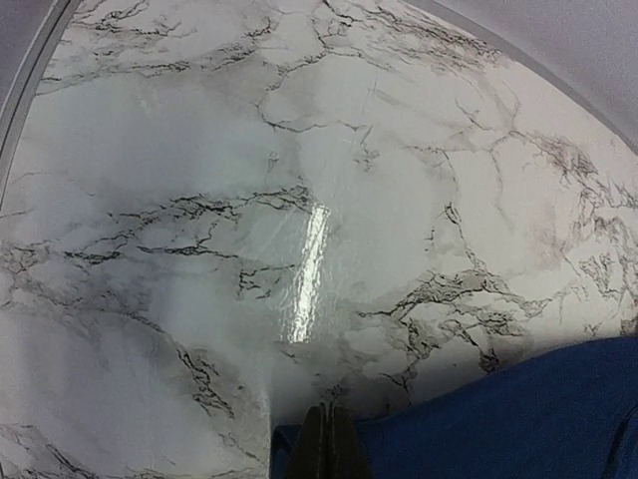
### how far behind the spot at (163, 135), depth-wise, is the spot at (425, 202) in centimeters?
3.7

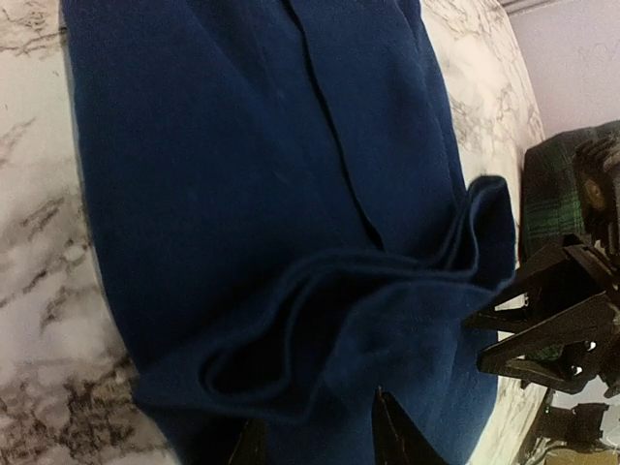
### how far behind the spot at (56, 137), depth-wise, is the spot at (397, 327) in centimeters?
6.3

